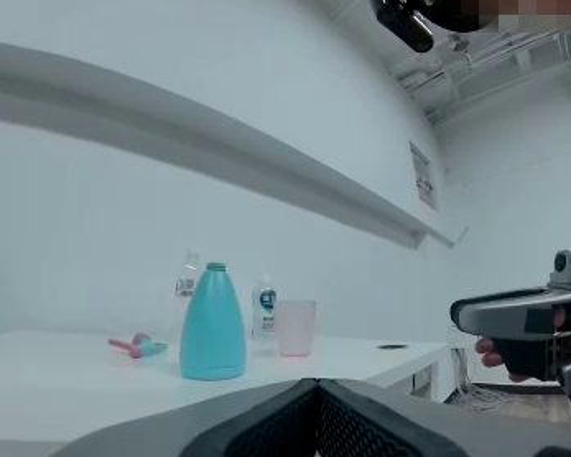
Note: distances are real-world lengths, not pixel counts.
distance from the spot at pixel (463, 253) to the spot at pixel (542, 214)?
847 mm
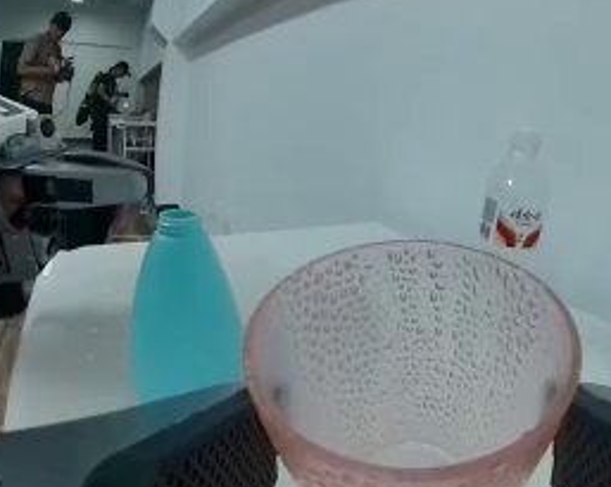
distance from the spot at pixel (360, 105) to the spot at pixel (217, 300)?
779 mm
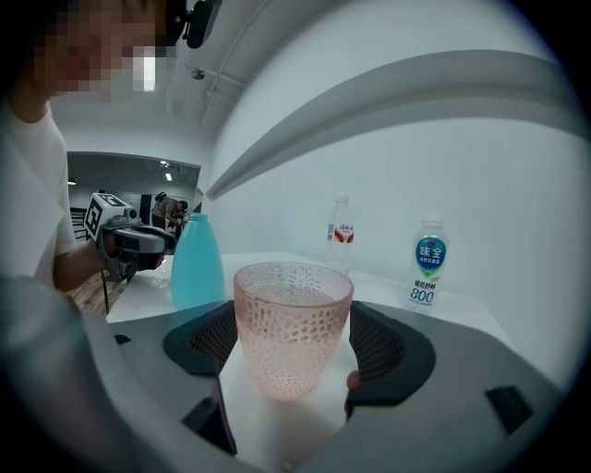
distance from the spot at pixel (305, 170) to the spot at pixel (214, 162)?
2194 mm
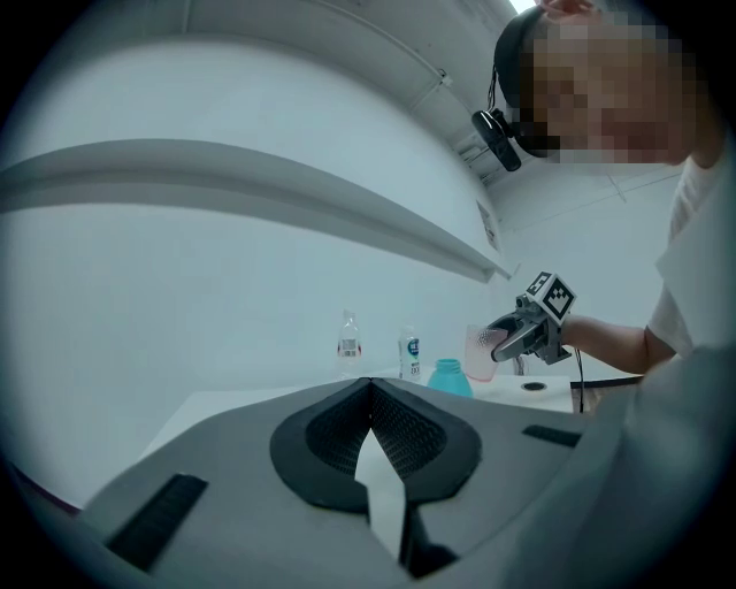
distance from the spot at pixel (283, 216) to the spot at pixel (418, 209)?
648 mm
